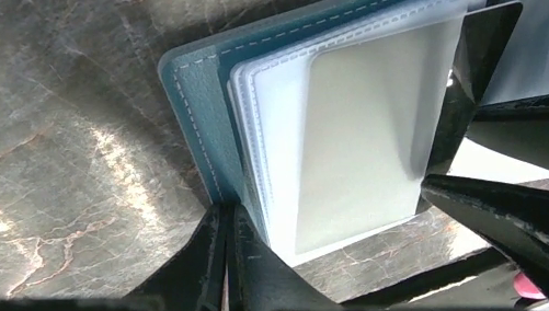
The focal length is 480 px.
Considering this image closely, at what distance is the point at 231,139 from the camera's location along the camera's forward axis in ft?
0.414

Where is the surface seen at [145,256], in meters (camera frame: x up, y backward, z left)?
(-0.034, -0.158, 0.044)

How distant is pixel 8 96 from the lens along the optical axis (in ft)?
0.314

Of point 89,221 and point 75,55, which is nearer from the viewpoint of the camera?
point 75,55

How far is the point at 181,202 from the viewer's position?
0.468ft

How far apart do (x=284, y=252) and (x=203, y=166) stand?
5.2 cm

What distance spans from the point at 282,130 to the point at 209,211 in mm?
32

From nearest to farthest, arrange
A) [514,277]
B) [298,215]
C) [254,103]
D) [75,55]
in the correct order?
[75,55] < [254,103] < [298,215] < [514,277]

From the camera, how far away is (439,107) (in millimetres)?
136

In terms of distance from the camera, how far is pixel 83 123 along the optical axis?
10.8 cm

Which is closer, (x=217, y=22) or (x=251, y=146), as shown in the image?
(x=217, y=22)

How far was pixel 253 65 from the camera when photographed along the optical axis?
0.352ft

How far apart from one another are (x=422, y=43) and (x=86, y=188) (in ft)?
0.308

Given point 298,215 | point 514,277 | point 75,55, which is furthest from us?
point 514,277

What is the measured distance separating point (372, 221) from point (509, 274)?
176 millimetres

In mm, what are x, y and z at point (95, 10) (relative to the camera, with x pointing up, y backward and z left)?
(28, -89, 35)

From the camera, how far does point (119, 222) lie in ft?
0.459

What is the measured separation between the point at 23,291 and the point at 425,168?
137 millimetres

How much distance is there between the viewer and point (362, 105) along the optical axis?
0.127m

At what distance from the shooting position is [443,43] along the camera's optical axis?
0.121 meters

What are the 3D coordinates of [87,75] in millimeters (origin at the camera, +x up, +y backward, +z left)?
(17, -99, 40)

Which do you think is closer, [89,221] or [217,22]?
[217,22]

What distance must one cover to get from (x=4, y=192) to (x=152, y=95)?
47 mm
